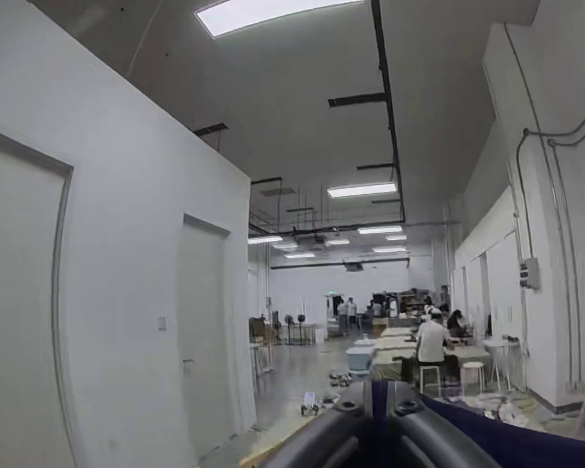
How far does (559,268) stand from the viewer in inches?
97.36

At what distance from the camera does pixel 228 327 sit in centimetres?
337.5

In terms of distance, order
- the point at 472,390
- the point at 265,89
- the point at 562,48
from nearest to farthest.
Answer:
the point at 562,48 < the point at 472,390 < the point at 265,89

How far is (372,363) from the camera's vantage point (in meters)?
4.63

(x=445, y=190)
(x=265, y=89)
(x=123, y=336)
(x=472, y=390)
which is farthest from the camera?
(x=445, y=190)

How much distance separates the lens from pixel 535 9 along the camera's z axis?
108.40 inches

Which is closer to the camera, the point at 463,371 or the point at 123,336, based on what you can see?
the point at 123,336

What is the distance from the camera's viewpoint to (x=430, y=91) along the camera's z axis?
17.023ft

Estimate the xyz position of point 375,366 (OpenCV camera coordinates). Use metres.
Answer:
(1.245, 2.126, 4.549)

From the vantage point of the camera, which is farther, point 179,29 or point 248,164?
point 248,164

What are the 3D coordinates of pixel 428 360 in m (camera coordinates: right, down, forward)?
(1.950, 1.892, 4.056)

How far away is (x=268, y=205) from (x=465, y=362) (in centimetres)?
751.1

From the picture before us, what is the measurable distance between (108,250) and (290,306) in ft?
20.02

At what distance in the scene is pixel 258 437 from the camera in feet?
9.91

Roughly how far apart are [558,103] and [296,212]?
7671mm

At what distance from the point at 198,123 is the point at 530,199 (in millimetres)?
6395

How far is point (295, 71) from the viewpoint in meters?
5.00

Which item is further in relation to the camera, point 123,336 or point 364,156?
point 364,156

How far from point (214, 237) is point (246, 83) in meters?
3.34

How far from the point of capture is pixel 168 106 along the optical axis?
5895 millimetres

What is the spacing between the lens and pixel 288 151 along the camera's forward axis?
309.69 inches

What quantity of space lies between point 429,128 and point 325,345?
18.821ft

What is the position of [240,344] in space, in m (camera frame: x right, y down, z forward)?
(-0.644, 1.235, 3.454)
